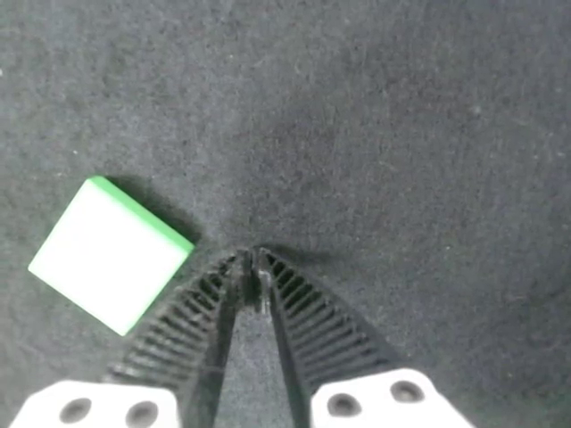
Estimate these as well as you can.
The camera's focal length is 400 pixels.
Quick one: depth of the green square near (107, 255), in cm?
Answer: Around 11.8 centimetres.
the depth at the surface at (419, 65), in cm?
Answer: That's 11.1 centimetres.
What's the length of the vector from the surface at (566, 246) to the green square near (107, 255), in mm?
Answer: 133 millimetres
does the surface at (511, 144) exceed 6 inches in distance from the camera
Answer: no
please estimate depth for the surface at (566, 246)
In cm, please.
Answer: Its depth is about 11.8 centimetres.
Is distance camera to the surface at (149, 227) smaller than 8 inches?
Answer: yes
